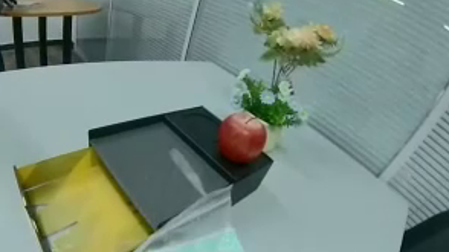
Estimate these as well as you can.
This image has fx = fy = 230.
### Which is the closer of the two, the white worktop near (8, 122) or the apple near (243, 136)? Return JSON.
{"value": "apple"}

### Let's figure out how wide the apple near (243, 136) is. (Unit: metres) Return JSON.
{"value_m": 0.078}

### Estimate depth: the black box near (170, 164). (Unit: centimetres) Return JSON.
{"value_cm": 35.6}

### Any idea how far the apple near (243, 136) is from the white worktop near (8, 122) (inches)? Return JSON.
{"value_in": 18.8}

